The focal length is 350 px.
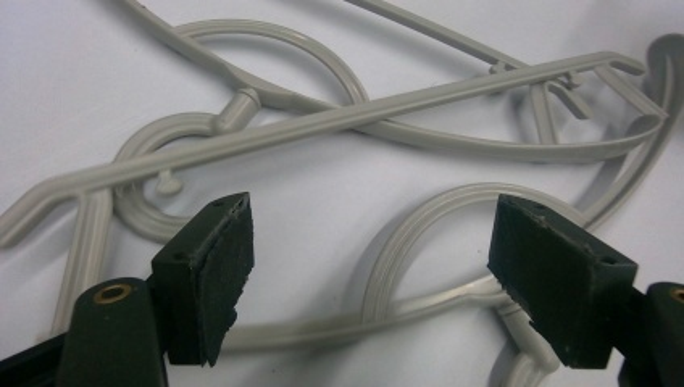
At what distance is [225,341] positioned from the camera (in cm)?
13.1

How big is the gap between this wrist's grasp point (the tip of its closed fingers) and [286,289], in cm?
5.5

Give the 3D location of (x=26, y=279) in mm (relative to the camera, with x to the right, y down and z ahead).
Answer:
(-119, 33, 132)

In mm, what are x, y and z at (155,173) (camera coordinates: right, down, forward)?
(-85, -9, 158)

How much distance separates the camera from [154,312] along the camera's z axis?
6.0 centimetres

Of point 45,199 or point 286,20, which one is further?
point 286,20

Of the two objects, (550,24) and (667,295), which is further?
(550,24)

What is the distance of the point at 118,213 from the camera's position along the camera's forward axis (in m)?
0.149

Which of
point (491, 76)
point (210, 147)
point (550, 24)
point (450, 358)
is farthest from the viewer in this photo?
point (550, 24)

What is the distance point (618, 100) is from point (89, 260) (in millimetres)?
326

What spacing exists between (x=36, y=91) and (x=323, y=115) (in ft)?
0.472

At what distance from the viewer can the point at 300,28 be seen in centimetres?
23.0

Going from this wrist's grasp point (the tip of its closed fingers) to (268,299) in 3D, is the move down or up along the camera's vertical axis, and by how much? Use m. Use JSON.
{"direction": "down", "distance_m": 0.035}

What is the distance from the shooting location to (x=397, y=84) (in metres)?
0.217

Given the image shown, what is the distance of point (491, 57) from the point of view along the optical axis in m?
0.232

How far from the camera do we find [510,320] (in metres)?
0.149

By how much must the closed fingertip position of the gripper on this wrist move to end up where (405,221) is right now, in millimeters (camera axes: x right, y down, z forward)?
(21, 6, 56)

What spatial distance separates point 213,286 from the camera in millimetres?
73

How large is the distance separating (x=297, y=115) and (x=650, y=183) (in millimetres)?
214

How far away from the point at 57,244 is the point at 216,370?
0.272 ft

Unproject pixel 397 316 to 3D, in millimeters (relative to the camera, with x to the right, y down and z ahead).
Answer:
(23, 51, 146)

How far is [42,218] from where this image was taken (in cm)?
14.3

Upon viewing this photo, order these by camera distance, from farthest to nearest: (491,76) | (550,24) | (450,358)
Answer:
(550,24)
(491,76)
(450,358)

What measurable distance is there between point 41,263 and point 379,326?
0.135 metres

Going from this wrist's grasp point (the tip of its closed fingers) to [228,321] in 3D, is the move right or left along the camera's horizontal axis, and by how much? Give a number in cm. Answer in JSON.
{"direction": "left", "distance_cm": 3.5}
